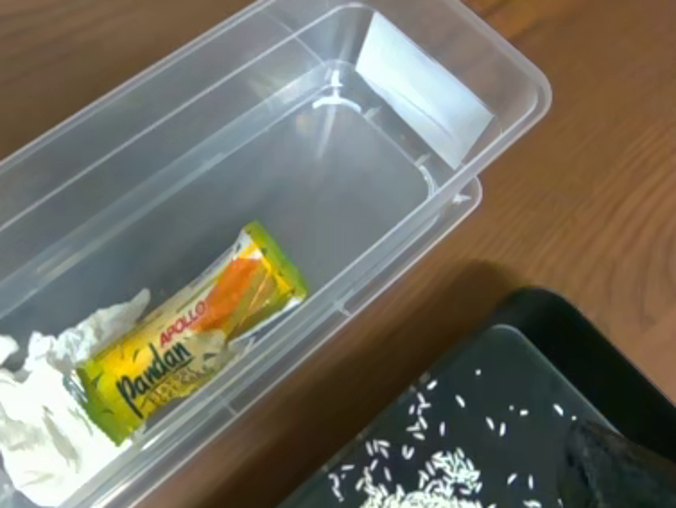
Query: From this vantage point, how far off is the surface at 167,395?
Result: 28.0 cm
Query: From this vantage point, how far off is the surface at 511,385?
Result: 33.4 cm
Query: From this vantage point, how far off is the surface at 583,320?
Result: 31.4 cm
Query: From this vantage point, how far off is the surface at 372,487?
Result: 30.0 cm
Query: From this vantage point, how far off is the surface at 381,183?
Result: 37.5 cm
Query: From this vantage point, how far off is the surface at 373,498?
Result: 29.8 cm
Query: From this vantage point, how far off is the surface at 58,394?
Result: 26.1 cm
